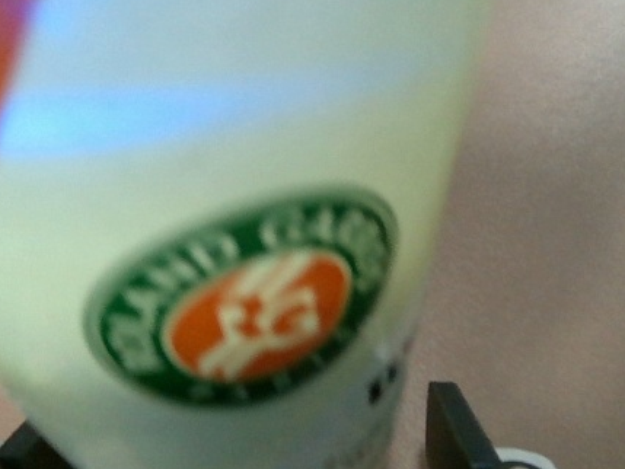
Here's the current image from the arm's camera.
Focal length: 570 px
> I'd like to know the vertical offset, gripper frame, from my fingers' line to the round green-orange logo. (in cm)
5.6 up
